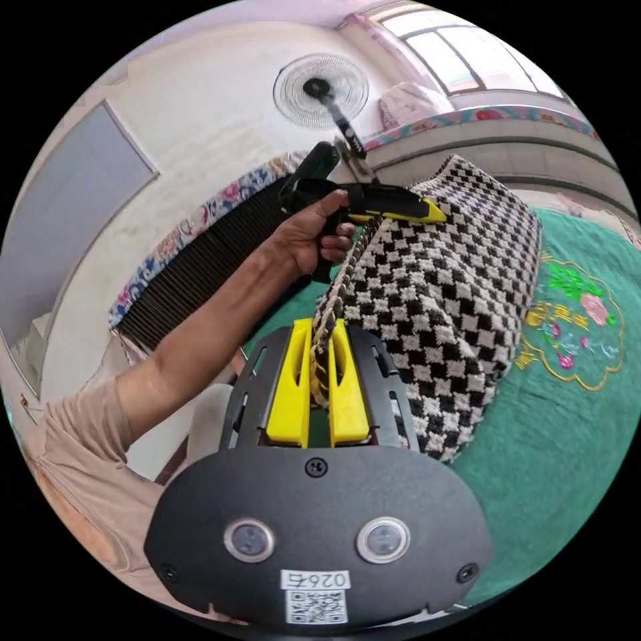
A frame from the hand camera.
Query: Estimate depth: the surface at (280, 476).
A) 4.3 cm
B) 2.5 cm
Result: A
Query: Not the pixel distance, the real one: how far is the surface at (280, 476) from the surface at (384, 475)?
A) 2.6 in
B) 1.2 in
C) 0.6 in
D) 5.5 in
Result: B
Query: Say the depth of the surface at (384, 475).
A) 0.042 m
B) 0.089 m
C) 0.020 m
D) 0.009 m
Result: A
